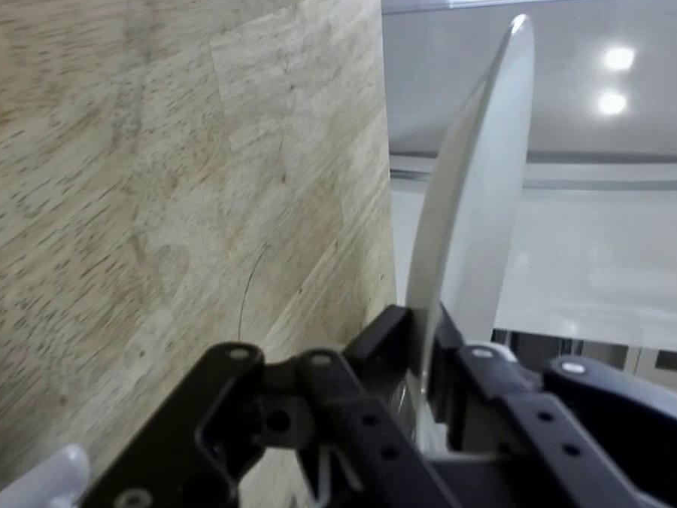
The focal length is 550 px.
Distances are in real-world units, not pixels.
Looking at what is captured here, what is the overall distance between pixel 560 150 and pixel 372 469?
1.409 metres

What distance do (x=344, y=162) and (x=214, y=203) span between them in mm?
205

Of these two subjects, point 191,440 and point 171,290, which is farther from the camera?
point 171,290

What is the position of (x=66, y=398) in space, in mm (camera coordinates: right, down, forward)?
(-107, 57, 212)

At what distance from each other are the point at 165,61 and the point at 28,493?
0.181 metres

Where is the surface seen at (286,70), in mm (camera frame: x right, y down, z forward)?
(-34, -119, 358)

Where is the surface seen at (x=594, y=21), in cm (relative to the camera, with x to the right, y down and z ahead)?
(54.1, -49.3, 121.1)

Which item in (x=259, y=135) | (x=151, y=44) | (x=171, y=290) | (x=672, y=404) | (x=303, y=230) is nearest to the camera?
(x=672, y=404)

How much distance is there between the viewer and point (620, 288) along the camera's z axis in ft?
4.947

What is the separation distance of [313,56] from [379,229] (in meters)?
0.242

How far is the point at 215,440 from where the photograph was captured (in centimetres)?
9.8

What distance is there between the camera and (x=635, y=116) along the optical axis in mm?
1277

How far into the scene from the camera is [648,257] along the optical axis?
1.441 meters

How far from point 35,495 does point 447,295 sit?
0.147 metres

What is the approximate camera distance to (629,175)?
1.347 m

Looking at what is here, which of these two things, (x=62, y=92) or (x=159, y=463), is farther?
(x=62, y=92)

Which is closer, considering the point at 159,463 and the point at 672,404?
the point at 159,463

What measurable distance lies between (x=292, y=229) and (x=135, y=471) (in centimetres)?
31.1

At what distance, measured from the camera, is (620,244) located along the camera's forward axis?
1442 mm

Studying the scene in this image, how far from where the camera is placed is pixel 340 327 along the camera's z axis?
1.676 ft

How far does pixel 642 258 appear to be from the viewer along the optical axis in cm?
144.6

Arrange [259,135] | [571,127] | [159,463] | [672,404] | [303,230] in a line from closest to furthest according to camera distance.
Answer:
[159,463] < [672,404] < [259,135] < [303,230] < [571,127]

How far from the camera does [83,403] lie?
0.220m
